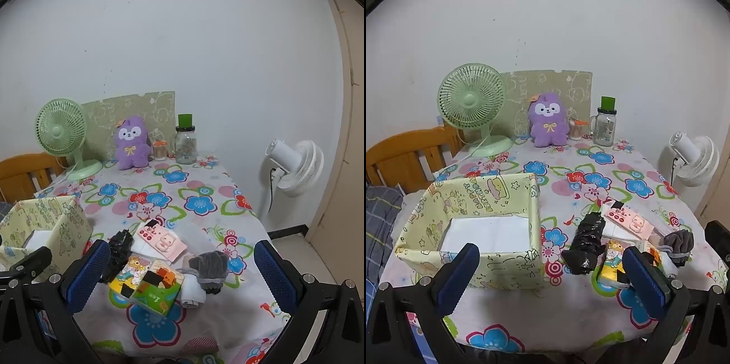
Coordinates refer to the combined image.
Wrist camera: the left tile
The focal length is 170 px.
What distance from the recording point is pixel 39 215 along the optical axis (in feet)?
0.977

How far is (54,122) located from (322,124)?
1336 mm

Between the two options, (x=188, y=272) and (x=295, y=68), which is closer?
(x=188, y=272)

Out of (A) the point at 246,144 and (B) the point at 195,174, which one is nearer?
(B) the point at 195,174

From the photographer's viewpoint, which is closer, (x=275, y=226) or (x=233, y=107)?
(x=233, y=107)

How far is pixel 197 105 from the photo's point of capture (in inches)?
27.52

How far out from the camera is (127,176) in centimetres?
58.9

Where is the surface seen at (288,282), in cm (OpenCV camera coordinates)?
(5.1, 4.6, 6.0)

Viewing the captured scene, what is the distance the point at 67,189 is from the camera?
1.744ft

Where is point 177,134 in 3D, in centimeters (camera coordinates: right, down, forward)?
(-1.5, -17.6, 62.8)

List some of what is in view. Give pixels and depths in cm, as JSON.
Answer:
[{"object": "pink pack", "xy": [161, 238], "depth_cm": 28.9}, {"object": "white roll", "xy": [193, 291], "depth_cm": 21.0}, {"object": "black crumpled bag", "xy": [119, 252], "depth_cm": 26.4}]

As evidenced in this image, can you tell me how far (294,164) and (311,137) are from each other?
373 millimetres

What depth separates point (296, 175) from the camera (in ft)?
2.049

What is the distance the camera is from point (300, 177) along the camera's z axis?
595 millimetres

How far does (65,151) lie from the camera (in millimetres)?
519

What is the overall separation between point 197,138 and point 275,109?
1.418ft

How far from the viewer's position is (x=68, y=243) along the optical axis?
0.237 m

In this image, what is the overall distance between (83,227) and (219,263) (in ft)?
0.883
